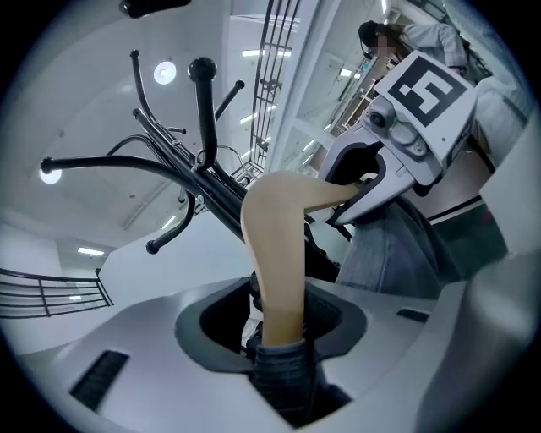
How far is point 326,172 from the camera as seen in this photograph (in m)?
0.155

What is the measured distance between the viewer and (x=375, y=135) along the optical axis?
0.105m

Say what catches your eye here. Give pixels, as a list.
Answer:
- garment (397, 253)

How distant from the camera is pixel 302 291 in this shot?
7.5cm

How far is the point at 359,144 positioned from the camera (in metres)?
0.119

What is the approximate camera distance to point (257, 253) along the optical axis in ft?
0.293

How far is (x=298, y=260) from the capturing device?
0.275 ft
